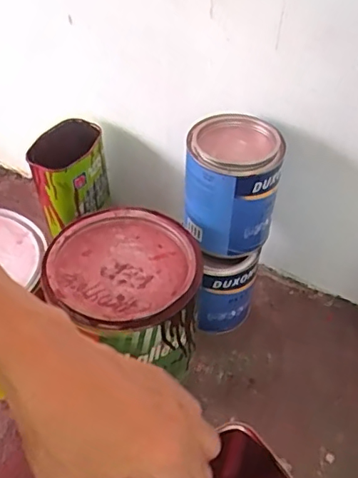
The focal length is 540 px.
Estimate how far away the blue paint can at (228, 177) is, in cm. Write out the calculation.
Endpoints: (235, 113), (235, 258)
Physical size ≈ 17.0 cm
Size in pixels = 258 - 113 = 145 px
Depth = focal length × physical size / size in pixels = 540 × 17.0 / 145 = 63.3 cm
